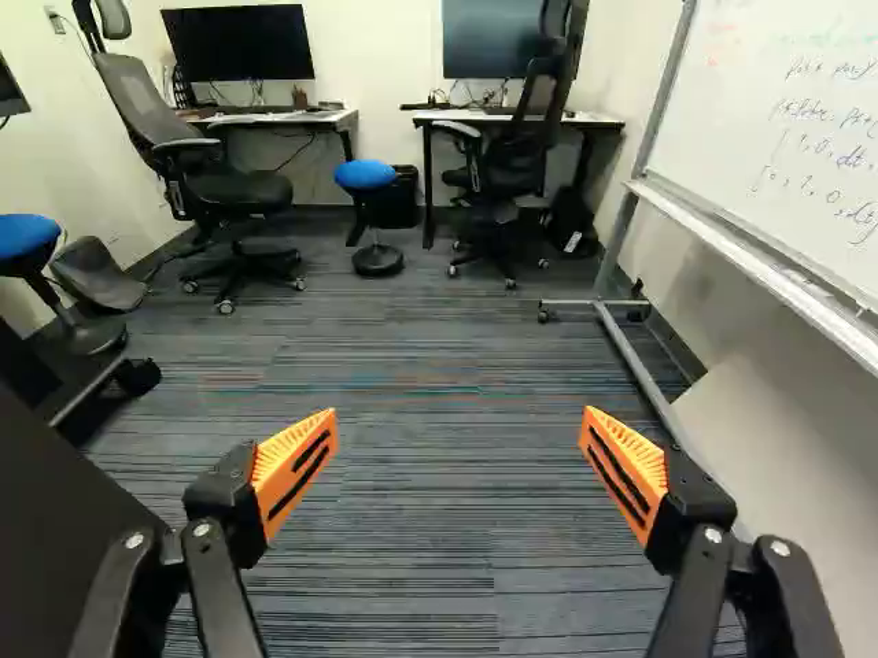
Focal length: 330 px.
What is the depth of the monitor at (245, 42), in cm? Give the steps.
Actual size ≈ 80.8 cm
Endpoints: (171, 45), (307, 41)
Size in the image = √((307 − 171)² + (45 − 41)²) = 136 px
Distance = focal length × actual size ÷ size in the image = 330 × 80.8 ÷ 136 = 196.1 cm
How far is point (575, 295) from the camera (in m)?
1.888
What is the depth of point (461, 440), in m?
1.154
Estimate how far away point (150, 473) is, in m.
1.041
